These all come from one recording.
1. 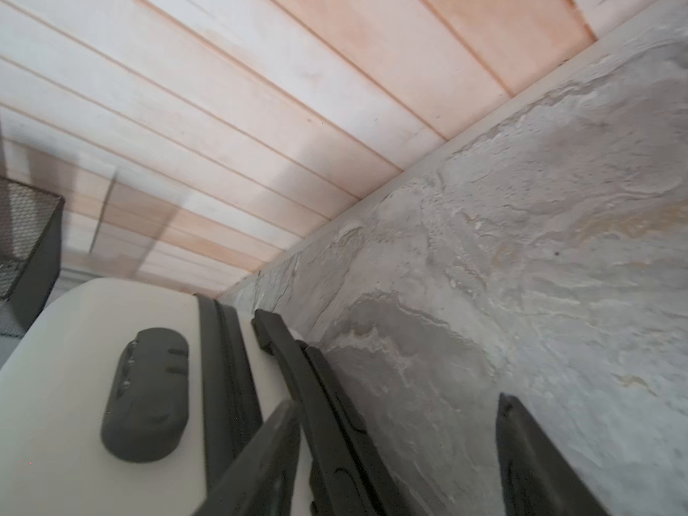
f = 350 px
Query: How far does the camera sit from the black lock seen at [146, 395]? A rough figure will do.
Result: 18 centimeters.
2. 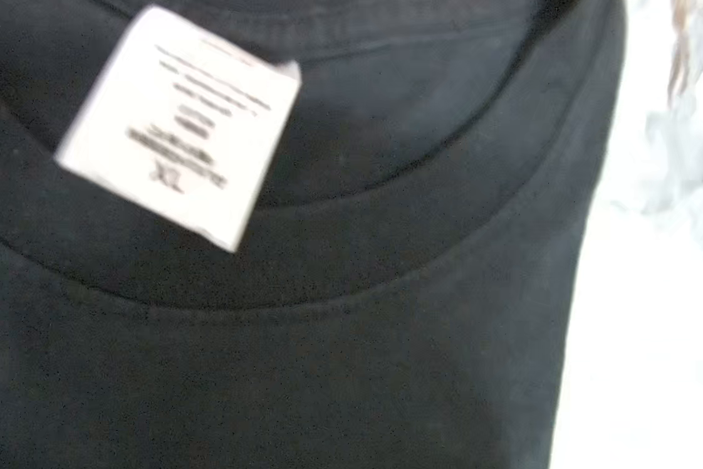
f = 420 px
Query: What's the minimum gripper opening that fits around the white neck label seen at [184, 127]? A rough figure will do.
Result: 4 centimeters.
